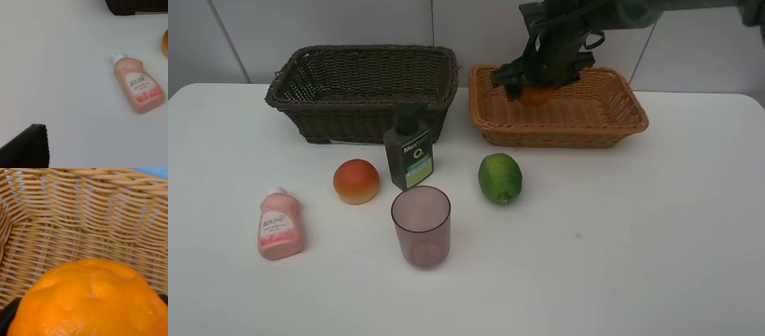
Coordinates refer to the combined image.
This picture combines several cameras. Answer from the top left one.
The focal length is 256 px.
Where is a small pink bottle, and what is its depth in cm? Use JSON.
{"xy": [138, 90], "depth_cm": 40.5}
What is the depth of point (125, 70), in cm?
43.5
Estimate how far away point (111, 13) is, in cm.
55.1
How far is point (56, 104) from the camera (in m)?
0.42
